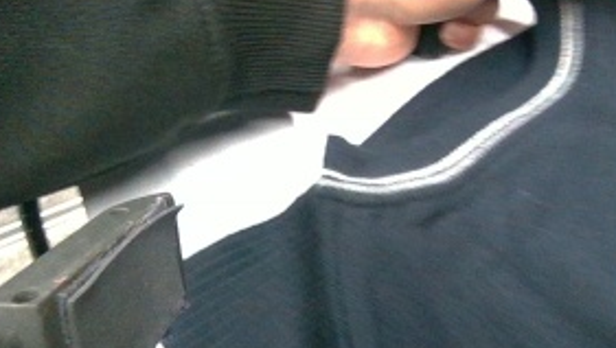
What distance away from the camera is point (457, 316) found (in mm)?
137

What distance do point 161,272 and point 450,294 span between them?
0.089 m

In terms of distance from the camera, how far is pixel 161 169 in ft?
0.724

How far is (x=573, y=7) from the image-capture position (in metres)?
0.239

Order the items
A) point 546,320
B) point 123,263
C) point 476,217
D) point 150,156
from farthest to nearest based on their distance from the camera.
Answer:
point 150,156 > point 476,217 > point 546,320 > point 123,263

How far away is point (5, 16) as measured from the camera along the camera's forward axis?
16.0cm

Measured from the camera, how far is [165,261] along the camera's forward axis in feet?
0.300

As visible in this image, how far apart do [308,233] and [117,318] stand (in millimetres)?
104

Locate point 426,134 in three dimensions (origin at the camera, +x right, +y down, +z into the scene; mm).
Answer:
(50, -17, 198)

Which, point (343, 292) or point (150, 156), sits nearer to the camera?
point (343, 292)

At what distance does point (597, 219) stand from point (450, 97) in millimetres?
89

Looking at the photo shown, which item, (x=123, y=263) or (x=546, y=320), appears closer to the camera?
(x=123, y=263)

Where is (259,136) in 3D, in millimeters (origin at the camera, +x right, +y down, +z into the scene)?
(-22, -17, 229)

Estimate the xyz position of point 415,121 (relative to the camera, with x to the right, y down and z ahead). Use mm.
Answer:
(49, -23, 211)

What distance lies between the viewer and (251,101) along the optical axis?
0.715ft

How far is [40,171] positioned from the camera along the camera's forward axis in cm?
18.1

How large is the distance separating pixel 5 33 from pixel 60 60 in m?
0.016

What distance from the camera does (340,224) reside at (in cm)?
15.2

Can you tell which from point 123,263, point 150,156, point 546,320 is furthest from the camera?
point 150,156

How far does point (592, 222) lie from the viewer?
15.9 cm

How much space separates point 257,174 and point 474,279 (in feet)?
0.344
